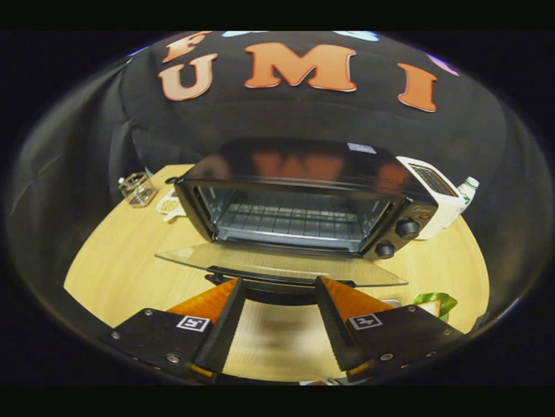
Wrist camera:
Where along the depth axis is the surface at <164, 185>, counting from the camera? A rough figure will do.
0.57 meters
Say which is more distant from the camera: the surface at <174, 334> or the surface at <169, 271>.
the surface at <169, 271>
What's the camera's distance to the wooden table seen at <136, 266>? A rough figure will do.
0.29 meters
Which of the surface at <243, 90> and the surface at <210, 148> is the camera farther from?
the surface at <210, 148>
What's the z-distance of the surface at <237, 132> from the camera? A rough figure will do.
0.61 meters
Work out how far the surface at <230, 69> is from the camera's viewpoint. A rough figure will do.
0.43 meters
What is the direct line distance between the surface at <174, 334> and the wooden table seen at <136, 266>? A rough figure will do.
0.38 meters
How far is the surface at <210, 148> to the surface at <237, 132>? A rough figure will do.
0.15 meters
